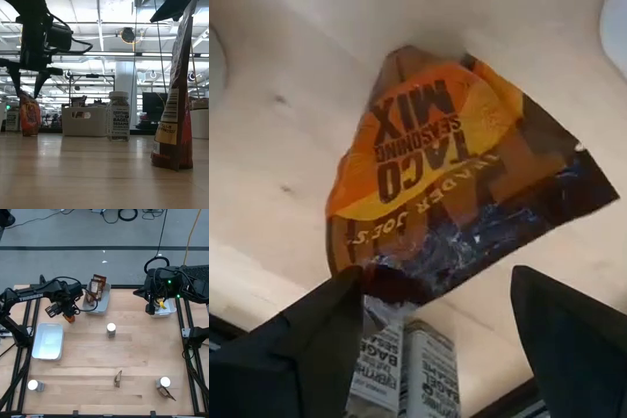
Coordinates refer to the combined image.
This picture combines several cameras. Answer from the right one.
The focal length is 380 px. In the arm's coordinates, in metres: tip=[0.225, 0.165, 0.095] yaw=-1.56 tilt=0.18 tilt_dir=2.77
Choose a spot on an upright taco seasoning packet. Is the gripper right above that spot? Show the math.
Upright taco seasoning packet: pixel (453, 185)
Where the gripper would land: (443, 154)
Offset right in the picture ≈ 0.001 m
Offset up in the picture ≈ 0.026 m (measured in the arm's xy plane; from this camera angle, the point appears below the landing spot)
Picture right, in the arm's axes = (cos(yaw), sin(yaw)) = (cos(-1.56), sin(-1.56)) = (0.011, -1.000)
Picture up, in the arm's axes = (-sin(yaw), cos(yaw)) = (1.000, 0.011)
Move = offset right · picture right + offset up · picture up = 0.001 · (0.011, -1.000) + 0.026 · (1.000, 0.011) = (0.026, -0.001) m
New position = tip + move = (0.225, 0.165) + (0.026, -0.001) = (0.251, 0.164) m
Distance to move = √(0.026² + (-0.001)²) = 0.026 m
Lined up (within 0.02 m)? 0.026 ≥ 0.02, so no
